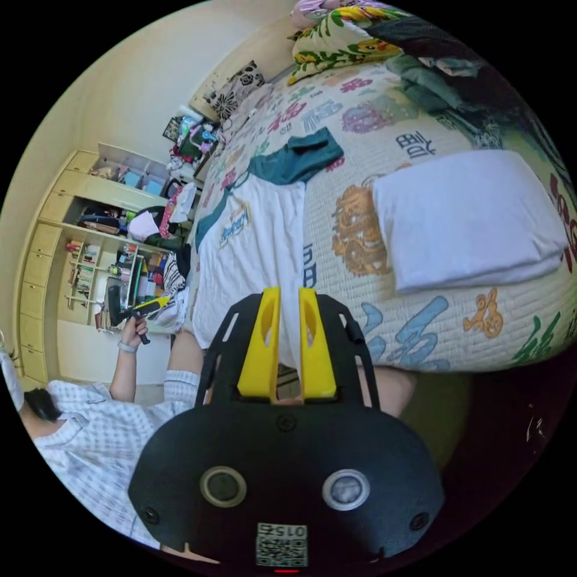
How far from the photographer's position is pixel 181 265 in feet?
2.348

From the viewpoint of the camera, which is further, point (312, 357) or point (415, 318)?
point (415, 318)

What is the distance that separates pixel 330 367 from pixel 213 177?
3.903ft

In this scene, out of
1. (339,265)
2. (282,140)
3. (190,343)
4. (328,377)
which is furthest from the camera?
(190,343)

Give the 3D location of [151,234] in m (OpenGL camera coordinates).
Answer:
(-1.322, 0.563, -1.251)

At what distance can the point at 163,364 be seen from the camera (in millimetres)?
2096

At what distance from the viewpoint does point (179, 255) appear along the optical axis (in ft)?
2.387

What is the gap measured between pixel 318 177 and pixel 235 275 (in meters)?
0.288

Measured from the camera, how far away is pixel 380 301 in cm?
18.0

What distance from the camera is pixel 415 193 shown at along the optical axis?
0.138m

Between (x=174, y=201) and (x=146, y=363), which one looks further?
(x=146, y=363)

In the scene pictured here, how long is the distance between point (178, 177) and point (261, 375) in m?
2.235

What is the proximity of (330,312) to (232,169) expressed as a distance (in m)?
0.805

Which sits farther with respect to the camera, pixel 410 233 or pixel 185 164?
pixel 185 164

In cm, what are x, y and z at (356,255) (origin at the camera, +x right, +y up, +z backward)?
(8.6, 5.0, -20.8)

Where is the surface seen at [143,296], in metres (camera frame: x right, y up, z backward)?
(-1.920, -0.031, -1.747)

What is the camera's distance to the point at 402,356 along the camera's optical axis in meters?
0.161

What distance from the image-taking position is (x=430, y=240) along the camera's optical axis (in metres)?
0.126

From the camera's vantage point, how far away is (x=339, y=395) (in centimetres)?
5.9

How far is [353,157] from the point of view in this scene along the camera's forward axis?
224 mm

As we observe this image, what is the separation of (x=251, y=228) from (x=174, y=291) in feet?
1.615

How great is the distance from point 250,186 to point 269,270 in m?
0.308

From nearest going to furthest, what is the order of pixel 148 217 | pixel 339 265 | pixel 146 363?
pixel 339 265 < pixel 148 217 < pixel 146 363
